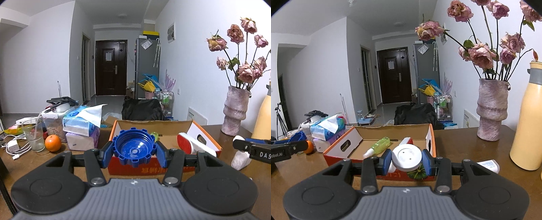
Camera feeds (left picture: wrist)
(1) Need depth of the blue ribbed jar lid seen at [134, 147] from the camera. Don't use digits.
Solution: Fifteen centimetres
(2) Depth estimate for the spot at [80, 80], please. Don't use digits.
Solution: Three hundred seven centimetres
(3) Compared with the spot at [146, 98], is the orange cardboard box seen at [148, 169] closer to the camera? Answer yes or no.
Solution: Yes
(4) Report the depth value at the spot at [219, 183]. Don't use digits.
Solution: Five centimetres
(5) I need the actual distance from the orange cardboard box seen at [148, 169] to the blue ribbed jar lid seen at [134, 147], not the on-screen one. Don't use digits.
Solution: Nineteen centimetres
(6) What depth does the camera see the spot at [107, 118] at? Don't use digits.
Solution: Two hundred four centimetres
